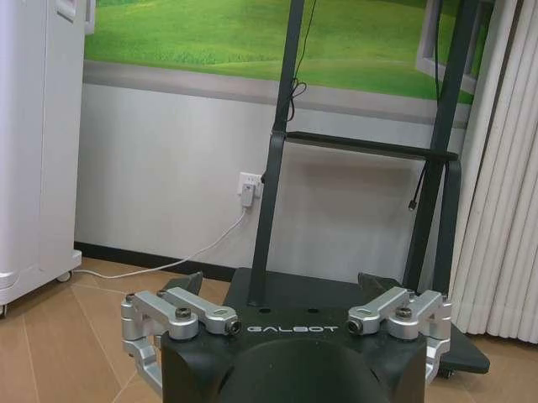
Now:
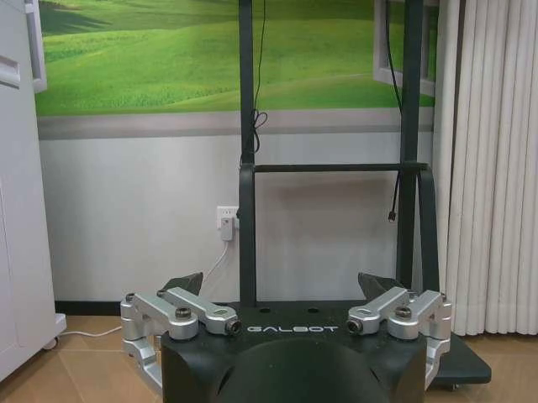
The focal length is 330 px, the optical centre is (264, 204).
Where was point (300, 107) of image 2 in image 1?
[337, 86]
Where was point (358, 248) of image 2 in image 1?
[372, 234]
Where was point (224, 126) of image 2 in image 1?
[261, 94]
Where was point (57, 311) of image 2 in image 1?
[75, 248]
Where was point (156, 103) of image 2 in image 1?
[197, 62]
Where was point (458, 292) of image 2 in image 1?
[466, 290]
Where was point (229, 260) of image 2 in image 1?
[245, 227]
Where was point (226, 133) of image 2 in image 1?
[261, 102]
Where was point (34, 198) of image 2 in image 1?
[71, 132]
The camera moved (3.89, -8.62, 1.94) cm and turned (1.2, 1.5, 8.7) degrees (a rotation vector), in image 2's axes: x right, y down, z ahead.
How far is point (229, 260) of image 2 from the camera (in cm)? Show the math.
In image 1: (245, 227)
Lens distortion: small
Without the rotation = (245, 227) rotated by (-1.2, -1.5, -8.7) degrees = (241, 237)
Disparity in y = 237 - 260 = -23 px
Pixels from centre = 237 - 204 = 33 px
Depth = (focal length * move down - pixels from centre * move ahead) / disparity = (330 * (-8.62) - 33 * 1.94) / (-23) = (-2844.6 - 64.02) / (-23) = -2908.62 / (-23) = 126.5 cm
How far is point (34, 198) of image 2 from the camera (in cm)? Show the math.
In image 1: (71, 132)
Lens distortion: small
Without the rotation = (71, 132) rotated by (-1.2, -1.5, -8.7) degrees = (52, 169)
Disparity in y = 169 - 198 = -29 px
Pixels from centre = 169 - 204 = -35 px
Depth = (focal length * move down - pixels from centre * move ahead) / disparity = (330 * (-8.62) - (-35) * 1.94) / (-29) = (-2844.6 - (-67.9)) / (-29) = -2776.7 / (-29) = 95.7 cm
